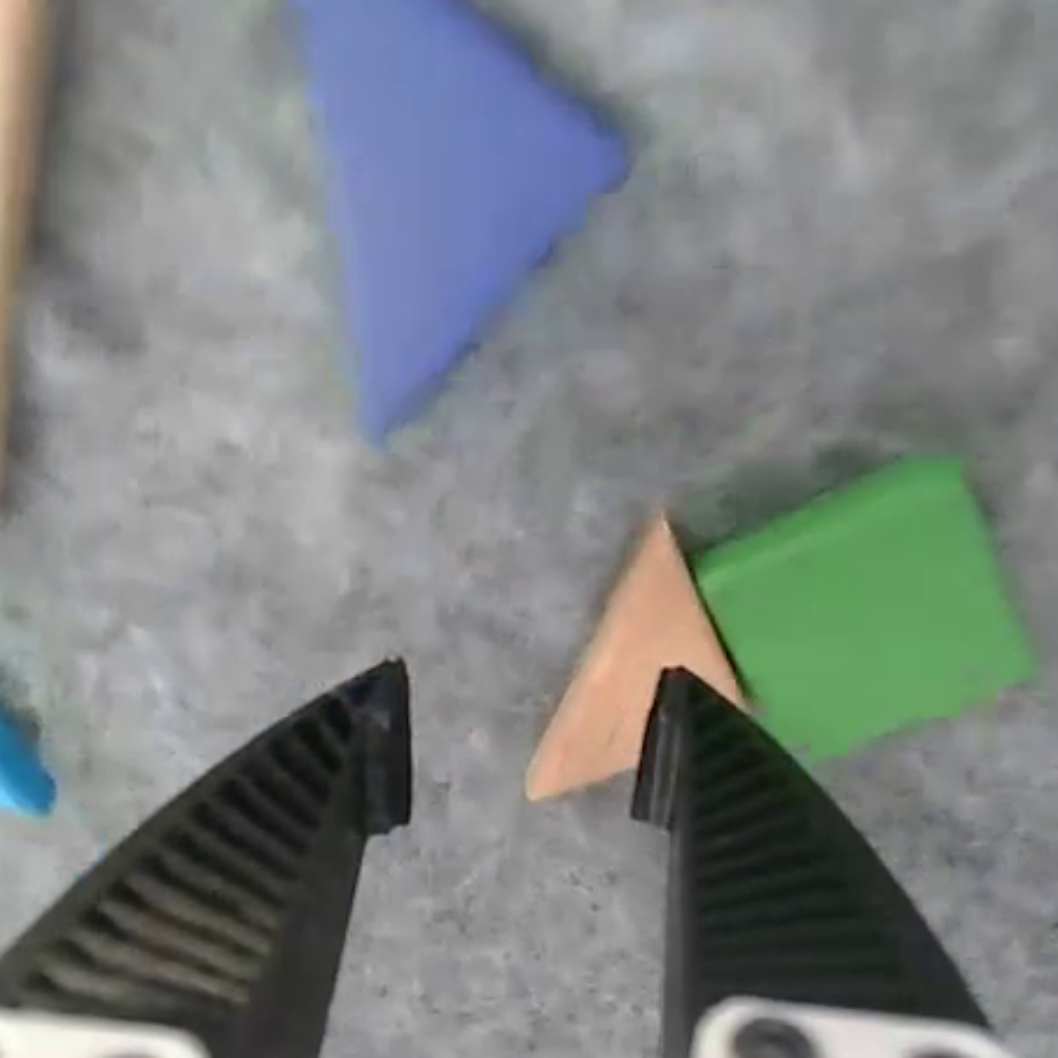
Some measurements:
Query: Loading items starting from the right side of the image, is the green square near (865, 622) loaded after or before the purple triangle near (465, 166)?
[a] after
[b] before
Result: [b]
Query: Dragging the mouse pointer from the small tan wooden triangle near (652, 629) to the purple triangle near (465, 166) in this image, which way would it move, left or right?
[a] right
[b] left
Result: [b]
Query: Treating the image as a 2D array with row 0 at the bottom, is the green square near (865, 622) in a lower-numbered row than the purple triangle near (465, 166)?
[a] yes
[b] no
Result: [a]
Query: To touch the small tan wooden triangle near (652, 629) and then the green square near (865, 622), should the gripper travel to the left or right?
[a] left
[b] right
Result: [b]
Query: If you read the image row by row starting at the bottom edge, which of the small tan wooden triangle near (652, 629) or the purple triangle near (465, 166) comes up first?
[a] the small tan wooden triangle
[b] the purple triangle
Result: [a]
